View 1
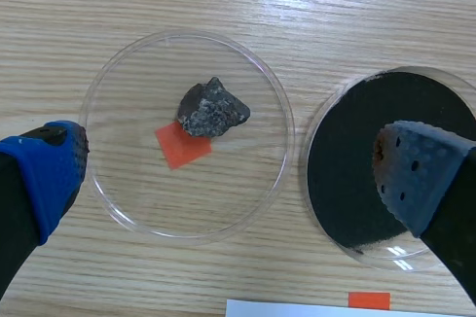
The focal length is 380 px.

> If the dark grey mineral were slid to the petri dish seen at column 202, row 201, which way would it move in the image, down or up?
down
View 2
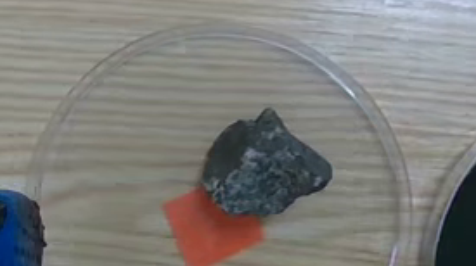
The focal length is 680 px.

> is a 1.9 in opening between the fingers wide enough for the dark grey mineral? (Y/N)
Y
